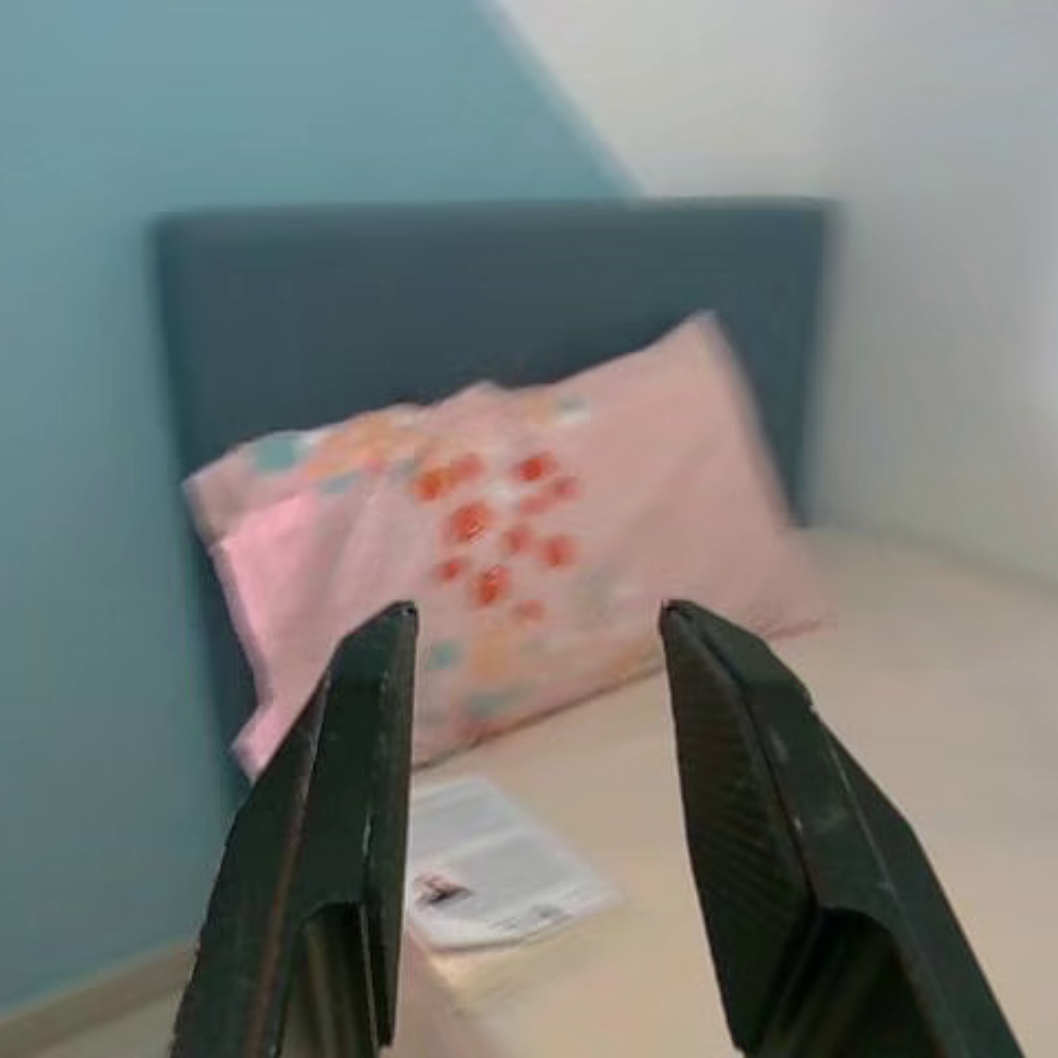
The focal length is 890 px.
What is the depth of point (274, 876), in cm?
6.9
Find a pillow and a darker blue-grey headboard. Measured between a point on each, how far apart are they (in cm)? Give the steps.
Pillow: at (534, 516), depth ≈ 85.4 cm
Darker blue-grey headboard: at (320, 314), depth ≈ 88.0 cm
Offset in the image plane ≈ 29.0 cm
Depth offset = 88.0 − 85.4 = 2.6 cm
Distance = √(offset in the image plane² + depth offset²) = √(29.0² + 2.6²) = 29.1 cm
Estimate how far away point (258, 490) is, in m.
0.813
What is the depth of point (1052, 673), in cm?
88.0
